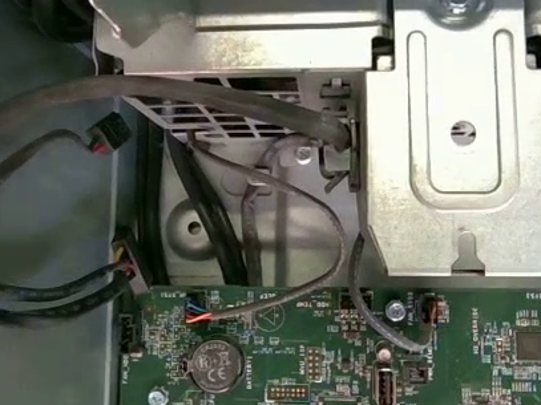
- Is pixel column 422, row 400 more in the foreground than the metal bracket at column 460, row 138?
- no
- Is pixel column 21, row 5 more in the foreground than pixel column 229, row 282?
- yes
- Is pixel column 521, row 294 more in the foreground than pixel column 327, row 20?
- no
